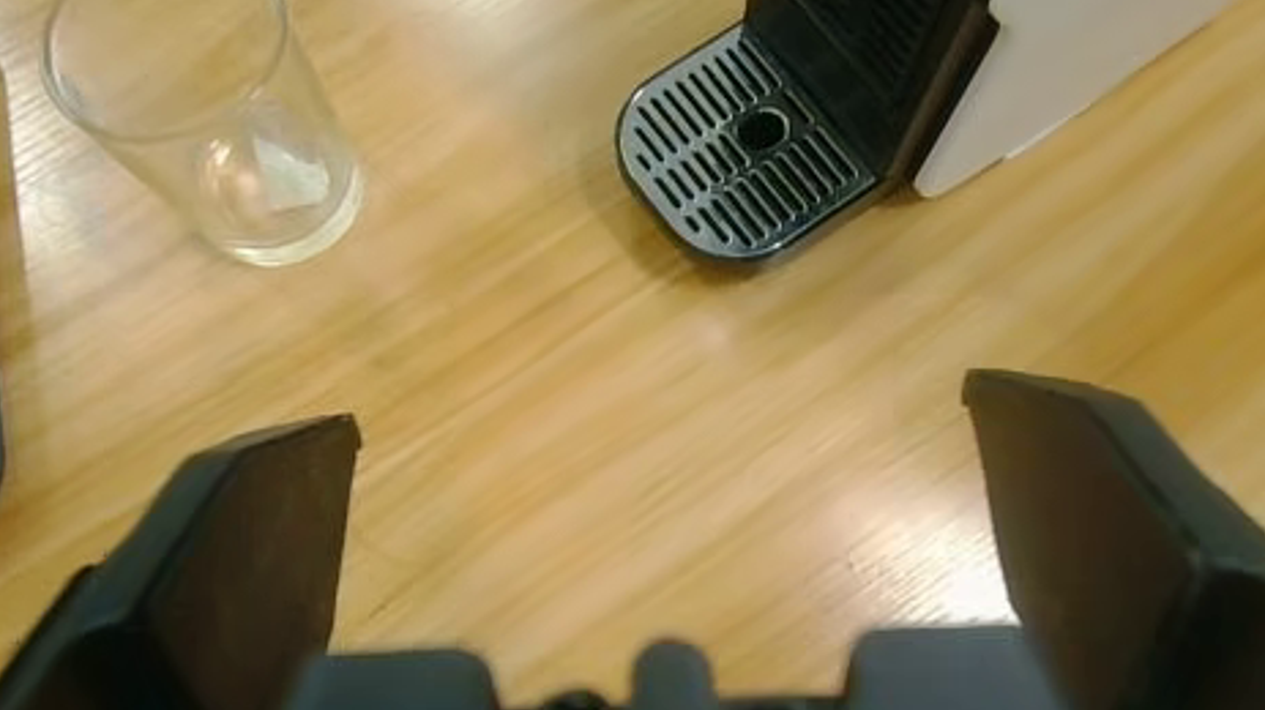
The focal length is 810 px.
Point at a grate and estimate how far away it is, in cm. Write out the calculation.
Position in the image: (730, 154)
Opposite edges: (661, 74), (800, 235)
Size in the image = √((800 - 661)² + (235 - 74)²) = 213 px
Real size ≈ 8.0 cm
Depth = focal length × real size / size in the image = 810 × 8.0 / 213 = 30.4 cm
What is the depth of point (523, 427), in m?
0.30
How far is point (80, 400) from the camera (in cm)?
29.5
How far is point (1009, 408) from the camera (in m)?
0.11
